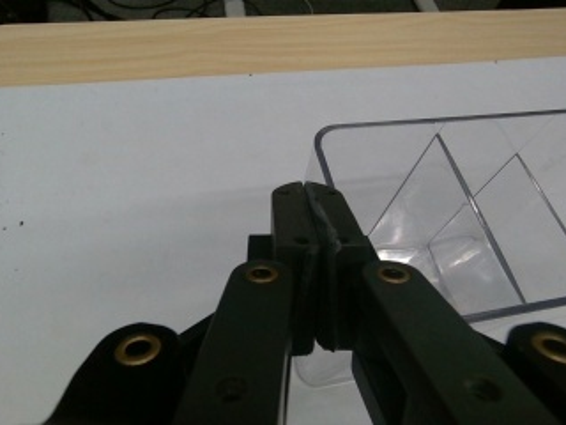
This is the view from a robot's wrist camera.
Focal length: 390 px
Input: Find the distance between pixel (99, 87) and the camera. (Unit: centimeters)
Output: Estimated at 25.1 cm.
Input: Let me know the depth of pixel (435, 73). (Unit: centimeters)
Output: Roughly 29.4 cm.
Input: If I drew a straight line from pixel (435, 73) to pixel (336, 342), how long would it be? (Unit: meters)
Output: Around 0.271 m, point to point.
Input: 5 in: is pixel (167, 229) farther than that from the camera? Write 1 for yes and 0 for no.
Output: 1
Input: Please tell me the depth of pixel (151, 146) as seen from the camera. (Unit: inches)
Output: Pixel (151, 146) sits about 9.1 in away.
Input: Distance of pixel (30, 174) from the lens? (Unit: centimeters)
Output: Around 21.2 cm.
